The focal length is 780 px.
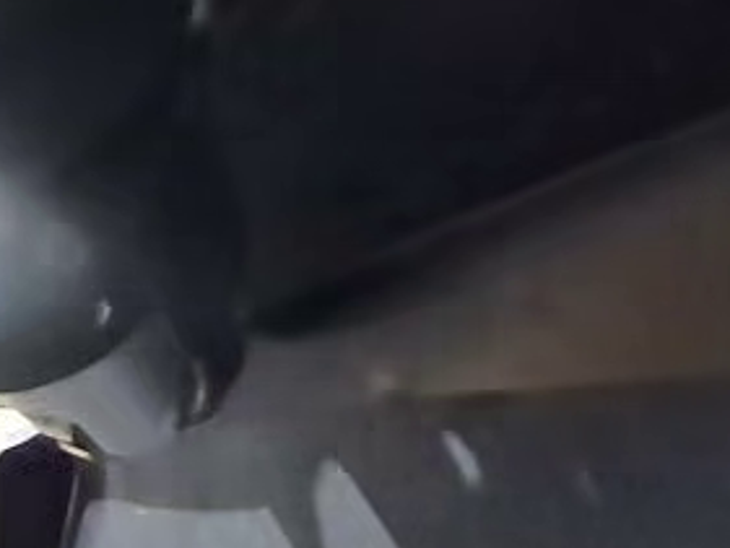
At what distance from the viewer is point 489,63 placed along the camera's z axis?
2.92 inches

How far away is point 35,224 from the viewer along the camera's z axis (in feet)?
0.219

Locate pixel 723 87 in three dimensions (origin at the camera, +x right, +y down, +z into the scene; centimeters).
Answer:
(2.8, -1.4, 6.4)

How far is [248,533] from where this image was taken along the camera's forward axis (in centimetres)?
10.2

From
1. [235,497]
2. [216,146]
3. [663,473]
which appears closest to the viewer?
[663,473]

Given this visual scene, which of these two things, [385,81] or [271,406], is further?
[271,406]

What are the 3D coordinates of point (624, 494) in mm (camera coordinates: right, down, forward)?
(20, 17, 62)

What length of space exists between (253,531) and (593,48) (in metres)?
0.071

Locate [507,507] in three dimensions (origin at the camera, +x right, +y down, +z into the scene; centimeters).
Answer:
(1.2, 2.1, 7.0)

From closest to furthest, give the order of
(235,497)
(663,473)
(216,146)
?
(663,473) → (216,146) → (235,497)

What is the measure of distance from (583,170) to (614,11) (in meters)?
0.013

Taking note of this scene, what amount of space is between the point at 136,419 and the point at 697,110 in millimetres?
64

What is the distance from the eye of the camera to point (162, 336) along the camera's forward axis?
81 millimetres

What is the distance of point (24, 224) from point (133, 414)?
28mm

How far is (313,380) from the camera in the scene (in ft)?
0.306

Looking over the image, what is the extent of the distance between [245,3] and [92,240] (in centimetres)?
2.8

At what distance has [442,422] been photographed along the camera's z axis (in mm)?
77

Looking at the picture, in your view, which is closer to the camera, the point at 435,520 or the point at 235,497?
the point at 435,520

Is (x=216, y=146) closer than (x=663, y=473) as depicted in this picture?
No

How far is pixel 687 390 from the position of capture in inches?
2.36

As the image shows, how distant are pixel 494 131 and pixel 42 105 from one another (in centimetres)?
4.1

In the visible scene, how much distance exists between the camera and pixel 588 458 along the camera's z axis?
0.065 m

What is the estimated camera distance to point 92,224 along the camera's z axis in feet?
0.226
